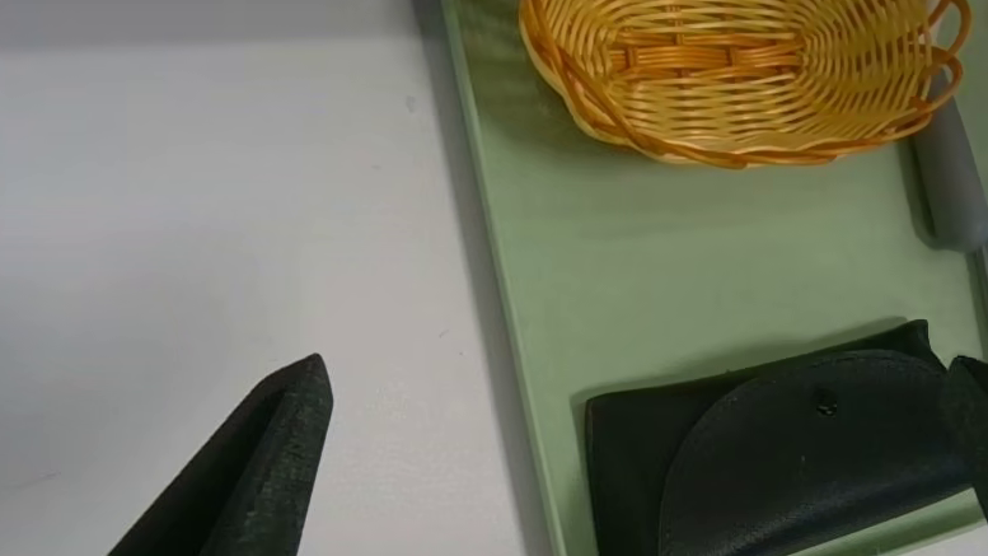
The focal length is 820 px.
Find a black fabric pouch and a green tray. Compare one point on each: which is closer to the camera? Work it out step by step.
Black fabric pouch: pixel (758, 461), depth: about 28.1 cm
Green tray: pixel (686, 272), depth: about 31.8 cm
Depths: 28.1 < 31.8
Closer: black fabric pouch
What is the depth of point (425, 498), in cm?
27.9
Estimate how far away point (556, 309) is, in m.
0.299
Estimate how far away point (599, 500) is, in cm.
28.9
